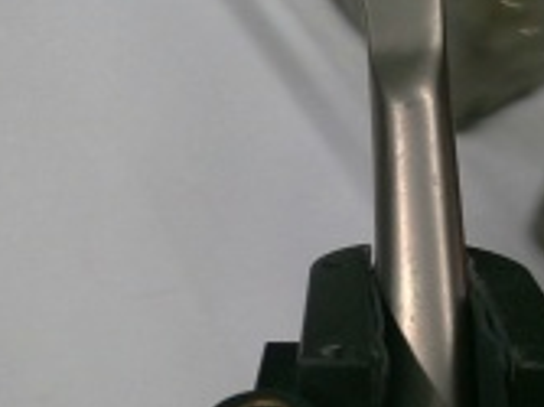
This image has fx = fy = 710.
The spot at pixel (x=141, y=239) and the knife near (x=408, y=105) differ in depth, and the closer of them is the knife near (x=408, y=105).
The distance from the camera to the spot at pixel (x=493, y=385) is eighty millimetres.
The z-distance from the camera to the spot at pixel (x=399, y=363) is ninety-three millimetres.
